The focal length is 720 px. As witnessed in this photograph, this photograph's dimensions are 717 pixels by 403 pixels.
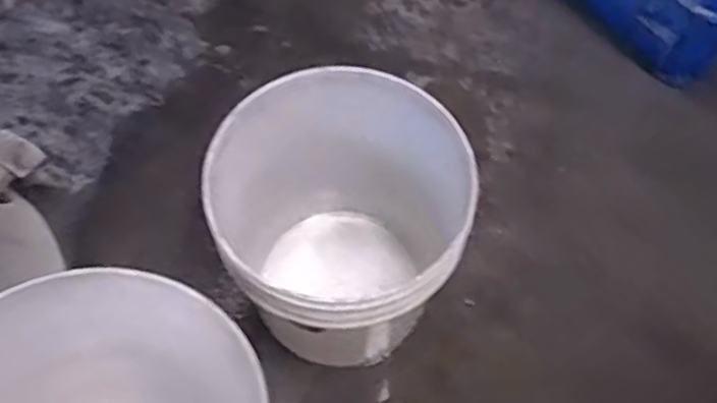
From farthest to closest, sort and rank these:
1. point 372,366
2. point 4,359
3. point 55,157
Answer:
point 55,157
point 372,366
point 4,359

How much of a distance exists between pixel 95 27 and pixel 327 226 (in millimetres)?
629

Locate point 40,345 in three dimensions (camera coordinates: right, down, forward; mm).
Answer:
(-340, 154, 767)

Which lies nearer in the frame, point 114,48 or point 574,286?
point 574,286

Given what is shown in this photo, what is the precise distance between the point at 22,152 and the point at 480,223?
0.74m

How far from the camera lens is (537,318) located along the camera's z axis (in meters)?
1.11

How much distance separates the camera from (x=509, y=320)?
3.667 feet

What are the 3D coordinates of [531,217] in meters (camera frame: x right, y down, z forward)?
(0.288, 0.026, 1.197)

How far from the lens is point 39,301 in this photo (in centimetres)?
73.0

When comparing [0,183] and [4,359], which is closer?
[4,359]

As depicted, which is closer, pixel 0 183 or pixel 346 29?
pixel 0 183

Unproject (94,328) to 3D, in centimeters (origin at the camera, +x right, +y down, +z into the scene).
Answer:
(-29.3, 14.0, 79.6)

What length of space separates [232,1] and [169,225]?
0.50 meters

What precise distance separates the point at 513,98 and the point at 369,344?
0.56 metres

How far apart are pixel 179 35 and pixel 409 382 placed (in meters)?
0.81

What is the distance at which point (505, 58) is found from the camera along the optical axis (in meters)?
1.42

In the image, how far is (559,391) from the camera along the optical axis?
3.421 ft

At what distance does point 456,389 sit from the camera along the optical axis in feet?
3.55

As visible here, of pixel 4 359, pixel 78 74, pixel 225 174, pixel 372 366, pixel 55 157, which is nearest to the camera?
pixel 4 359

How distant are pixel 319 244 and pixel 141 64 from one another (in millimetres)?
521

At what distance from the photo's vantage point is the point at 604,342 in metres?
1.05

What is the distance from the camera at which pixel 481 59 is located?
1405 millimetres

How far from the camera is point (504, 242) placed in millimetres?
1181
